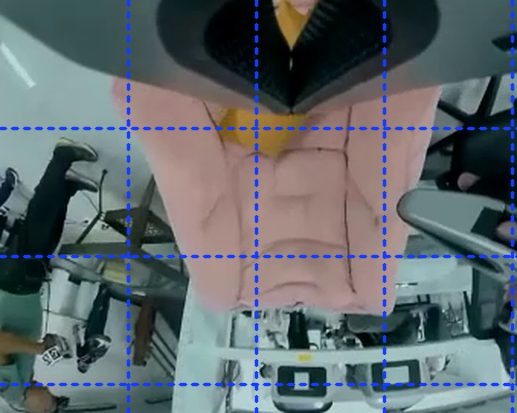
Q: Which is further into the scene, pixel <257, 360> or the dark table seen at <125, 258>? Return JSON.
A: {"value": "dark table seen at <125, 258>"}
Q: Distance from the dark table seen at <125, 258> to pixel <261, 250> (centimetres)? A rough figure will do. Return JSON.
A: {"value_cm": 72}
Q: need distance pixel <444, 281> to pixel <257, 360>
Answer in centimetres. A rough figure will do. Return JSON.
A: {"value_cm": 110}
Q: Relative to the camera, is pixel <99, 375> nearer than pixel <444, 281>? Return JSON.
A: {"value": false}
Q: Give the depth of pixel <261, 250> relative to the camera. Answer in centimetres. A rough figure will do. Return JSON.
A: {"value_cm": 73}
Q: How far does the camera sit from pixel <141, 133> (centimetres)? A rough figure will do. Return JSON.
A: {"value_cm": 46}
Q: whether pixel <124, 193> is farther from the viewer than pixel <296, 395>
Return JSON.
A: {"value": true}
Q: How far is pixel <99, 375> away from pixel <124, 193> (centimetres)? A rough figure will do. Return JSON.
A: {"value_cm": 380}
